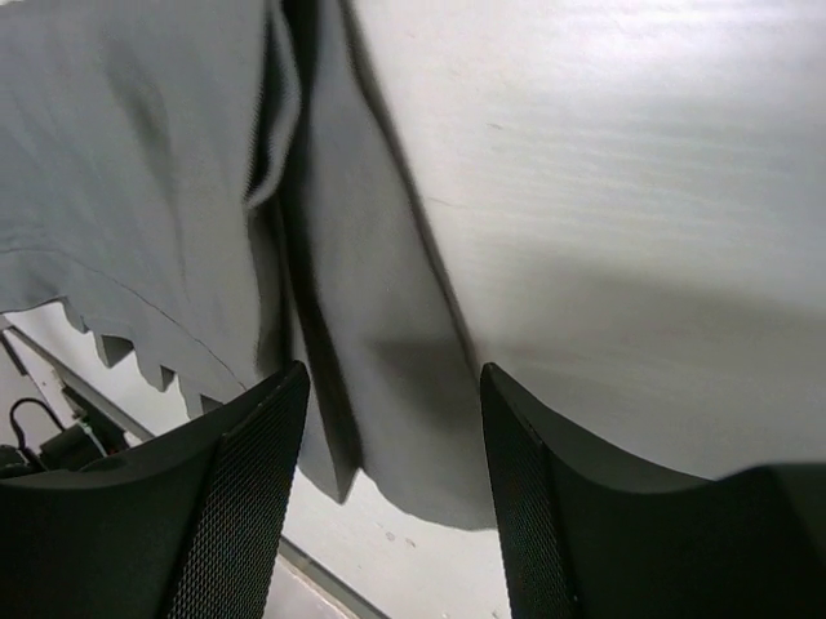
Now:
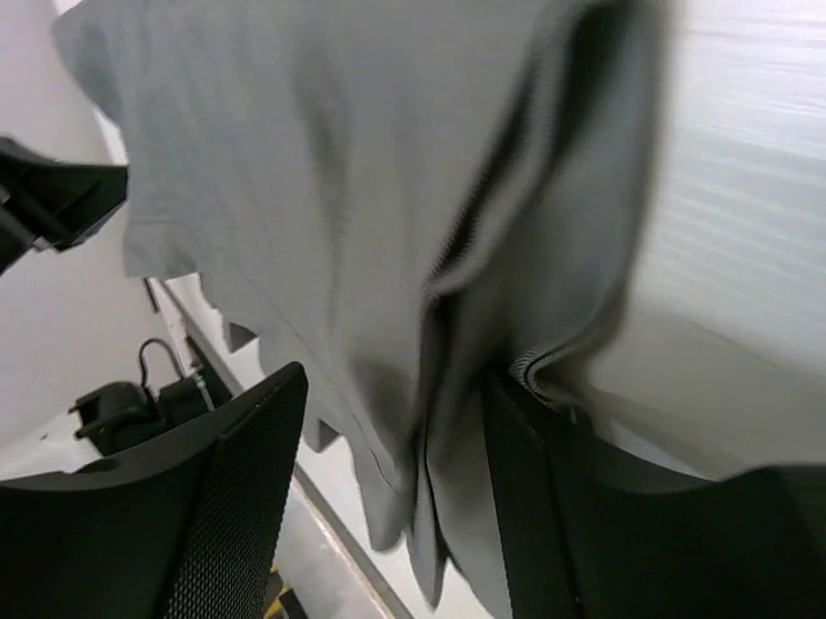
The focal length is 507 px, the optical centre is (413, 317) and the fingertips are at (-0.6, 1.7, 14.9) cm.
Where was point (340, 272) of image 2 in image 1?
[181, 227]
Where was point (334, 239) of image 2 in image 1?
[171, 200]
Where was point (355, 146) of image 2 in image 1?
[169, 118]
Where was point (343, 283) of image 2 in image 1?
[186, 234]
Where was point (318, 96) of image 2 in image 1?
[131, 85]
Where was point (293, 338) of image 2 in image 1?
[160, 318]
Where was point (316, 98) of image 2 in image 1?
[131, 87]
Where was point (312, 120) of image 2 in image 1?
[131, 104]
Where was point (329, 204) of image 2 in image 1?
[160, 171]
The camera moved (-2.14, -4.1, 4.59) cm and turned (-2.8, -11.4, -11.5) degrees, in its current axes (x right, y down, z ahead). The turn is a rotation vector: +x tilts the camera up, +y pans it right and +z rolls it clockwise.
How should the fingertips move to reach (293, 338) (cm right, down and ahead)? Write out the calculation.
In image 1: (160, 318)
Lens distortion: small
With the camera's turn undone = (160, 318) rotated by (2.8, 11.4, 11.5) degrees = (282, 257)
Parallax in y = 257 − 338 = -81 px
Pixels from centre = 257 − 317 = -60 px
Depth = (focal length × move down − pixels from centre × move ahead) ÷ parallax = (507 × (-4.1) − (-60) × 4.59) ÷ (-81) = (-2078.7 − (-275.4)) ÷ (-81) = -1803.3 ÷ (-81) = 22.3 cm
Right of the camera = (x − centre x) × depth ÷ focal length = (293 − 413) × 22.3 ÷ 507 = -5.3 cm
Down from the camera = (y − centre y) × depth ÷ focal length = (338 − 317) × 22.3 ÷ 507 = 0.9 cm
From the fingertips = (right, down, depth) − fingertips = (-5.3, 0.9, 22.3) − (-0.6, 1.7, 14.9) = (-4.7, -0.8, 7.4) cm
Between the fingers? no
